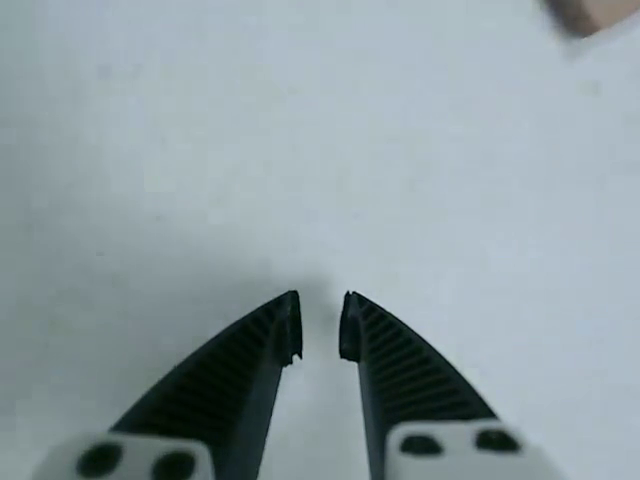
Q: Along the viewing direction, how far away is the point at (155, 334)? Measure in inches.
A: 5.5
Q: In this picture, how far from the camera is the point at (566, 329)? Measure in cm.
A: 14.6
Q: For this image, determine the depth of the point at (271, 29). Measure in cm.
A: 12.5
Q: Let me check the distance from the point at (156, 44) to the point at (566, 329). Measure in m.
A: 0.151
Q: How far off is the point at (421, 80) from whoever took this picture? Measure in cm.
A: 13.0
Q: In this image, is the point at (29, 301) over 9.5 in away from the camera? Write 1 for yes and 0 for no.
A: 0
